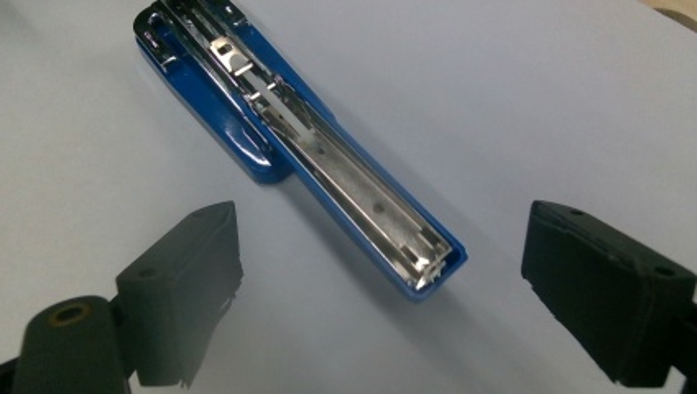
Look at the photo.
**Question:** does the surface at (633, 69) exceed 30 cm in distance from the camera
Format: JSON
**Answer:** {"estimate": false}

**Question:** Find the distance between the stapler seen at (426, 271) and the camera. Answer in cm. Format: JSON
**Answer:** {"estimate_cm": 11.0}

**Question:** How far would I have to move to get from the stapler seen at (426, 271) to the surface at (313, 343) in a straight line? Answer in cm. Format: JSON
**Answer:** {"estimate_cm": 5.8}

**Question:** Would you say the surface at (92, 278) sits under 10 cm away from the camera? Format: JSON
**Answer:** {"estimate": false}

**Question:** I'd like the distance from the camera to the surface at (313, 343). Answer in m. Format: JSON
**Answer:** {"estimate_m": 0.138}

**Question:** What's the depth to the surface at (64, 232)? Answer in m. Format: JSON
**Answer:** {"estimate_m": 0.162}

